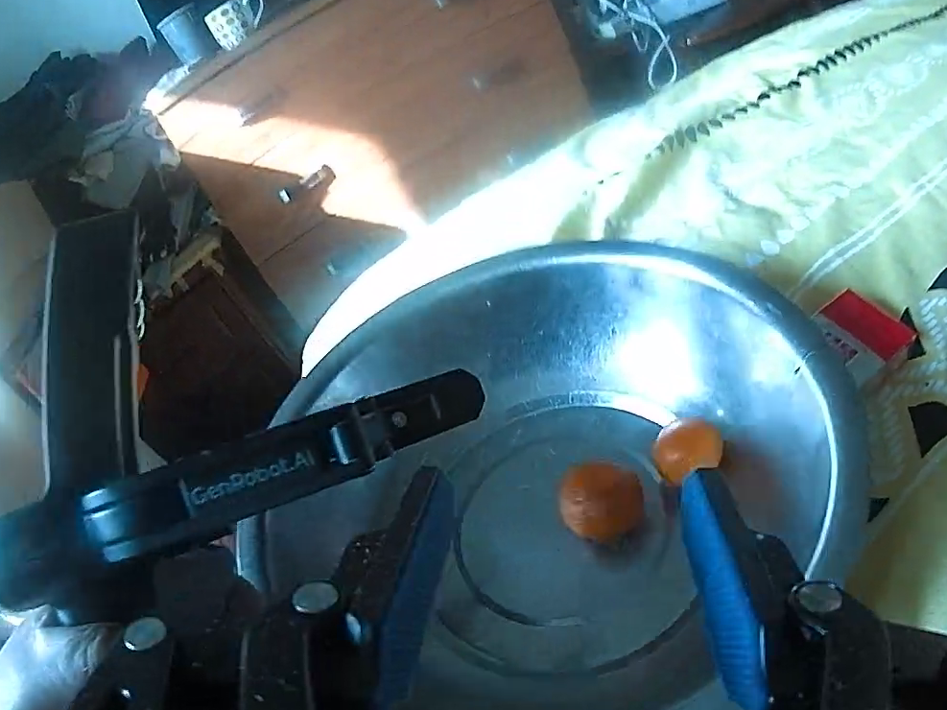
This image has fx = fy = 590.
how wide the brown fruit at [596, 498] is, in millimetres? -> Somewhere near 40 millimetres.
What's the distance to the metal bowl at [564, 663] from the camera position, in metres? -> That's 0.245 metres.
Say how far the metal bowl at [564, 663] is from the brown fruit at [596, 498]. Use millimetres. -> I'd say 81 millimetres.
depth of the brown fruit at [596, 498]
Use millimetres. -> Looks like 272 millimetres.
